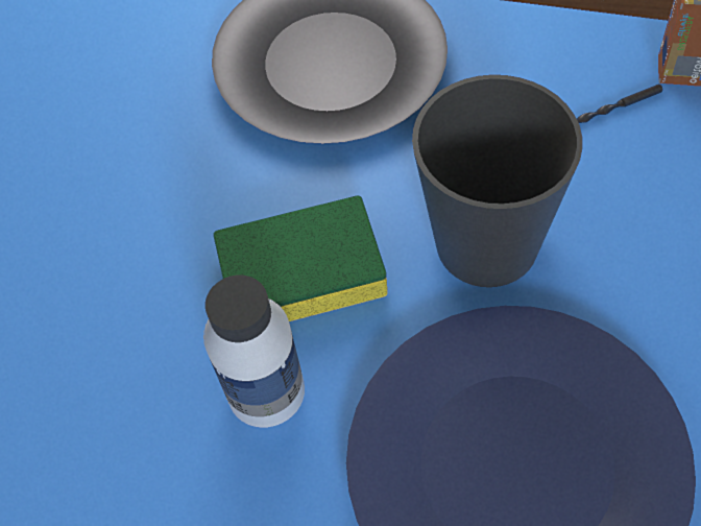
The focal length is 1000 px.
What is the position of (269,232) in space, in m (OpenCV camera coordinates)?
(-0.047, -0.018, 0.589)

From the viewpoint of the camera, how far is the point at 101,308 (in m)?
0.60

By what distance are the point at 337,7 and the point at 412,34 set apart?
6.2 cm

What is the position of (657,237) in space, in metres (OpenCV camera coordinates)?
(0.187, -0.016, 0.600)

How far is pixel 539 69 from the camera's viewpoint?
2.217 ft

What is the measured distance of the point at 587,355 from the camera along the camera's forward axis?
0.55 metres

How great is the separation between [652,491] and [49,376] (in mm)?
339

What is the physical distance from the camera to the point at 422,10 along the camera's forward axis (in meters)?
0.69

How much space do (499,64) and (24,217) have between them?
0.33 metres

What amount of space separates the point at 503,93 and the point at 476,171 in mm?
62

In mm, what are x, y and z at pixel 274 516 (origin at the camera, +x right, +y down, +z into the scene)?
(-40, 133, 527)

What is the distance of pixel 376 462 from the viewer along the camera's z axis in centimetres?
52.6

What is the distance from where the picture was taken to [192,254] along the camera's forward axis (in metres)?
0.62

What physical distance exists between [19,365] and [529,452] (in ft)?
0.97

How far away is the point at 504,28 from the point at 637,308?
23.4 centimetres

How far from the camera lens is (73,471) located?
1.797 ft

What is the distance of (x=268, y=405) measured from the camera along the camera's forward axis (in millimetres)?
530

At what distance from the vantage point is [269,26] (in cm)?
70.1
